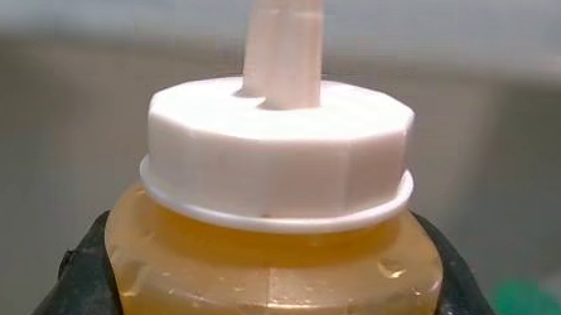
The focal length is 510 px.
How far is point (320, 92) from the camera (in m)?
0.069
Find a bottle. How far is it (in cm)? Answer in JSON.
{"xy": [279, 272], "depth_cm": 5.7}
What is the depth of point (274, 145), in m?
0.055
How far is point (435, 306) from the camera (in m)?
0.062
